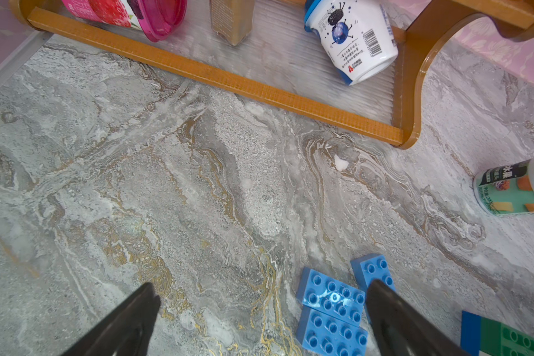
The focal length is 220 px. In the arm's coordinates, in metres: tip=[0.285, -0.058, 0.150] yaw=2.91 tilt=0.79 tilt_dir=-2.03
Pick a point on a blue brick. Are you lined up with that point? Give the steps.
Blue brick: pixel (324, 294)
Spot straight below the gripper: (234, 260)
Gap right in the image ≈ 0.089 m
Gap up in the image ≈ -0.029 m
Image right, in the arm's axes = (cos(yaw), sin(yaw)) = (cos(2.91), sin(2.91)) = (-0.973, 0.230)
Image up, in the arm's axes = (-sin(yaw), cos(yaw)) = (-0.230, -0.973)
Move = gap right × image right + gap up × image up = 0.089 × (-0.973, 0.230) + (-0.029) × (-0.230, -0.973) = (-0.080, 0.049) m
Goal = tip + move = (0.285, -0.058) + (-0.080, 0.049) = (0.205, -0.009) m
Length of the move = √((-0.080)² + 0.049²) = 0.094 m
Lined up (within 0.02 m)? 0.094 ≥ 0.02, so no
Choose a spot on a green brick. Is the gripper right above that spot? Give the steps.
Green brick: pixel (504, 342)
Spot straight below the gripper: (234, 260)
Gap right in the image ≈ 0.270 m
Gap up in the image ≈ -0.075 m
Image right, in the arm's axes = (cos(yaw), sin(yaw)) = (cos(2.91), sin(2.91)) = (-0.973, 0.230)
Image up, in the arm's axes = (-sin(yaw), cos(yaw)) = (-0.230, -0.973)
Move = gap right × image right + gap up × image up = 0.270 × (-0.973, 0.230) + (-0.075) × (-0.230, -0.973) = (-0.245, 0.135) m
Goal = tip + move = (0.285, -0.058) + (-0.245, 0.135) = (0.040, 0.077) m
Length of the move = √((-0.245)² + 0.135²) = 0.280 m
Lined up (within 0.02 m)? 0.280 ≥ 0.02, so no
